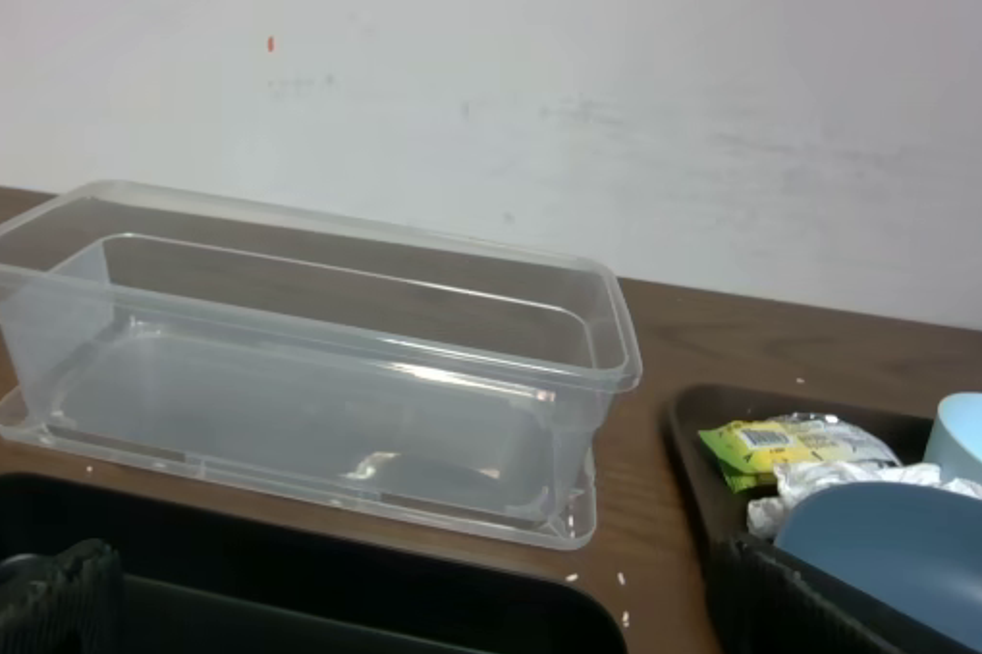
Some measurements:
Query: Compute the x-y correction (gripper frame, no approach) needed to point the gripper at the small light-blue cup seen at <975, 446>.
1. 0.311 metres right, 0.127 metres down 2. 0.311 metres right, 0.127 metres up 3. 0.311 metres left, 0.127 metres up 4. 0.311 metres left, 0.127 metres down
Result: 1
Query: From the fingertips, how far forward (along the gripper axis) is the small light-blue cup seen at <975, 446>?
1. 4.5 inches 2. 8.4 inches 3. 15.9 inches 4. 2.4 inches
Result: 2
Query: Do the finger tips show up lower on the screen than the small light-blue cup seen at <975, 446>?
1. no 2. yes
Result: 2
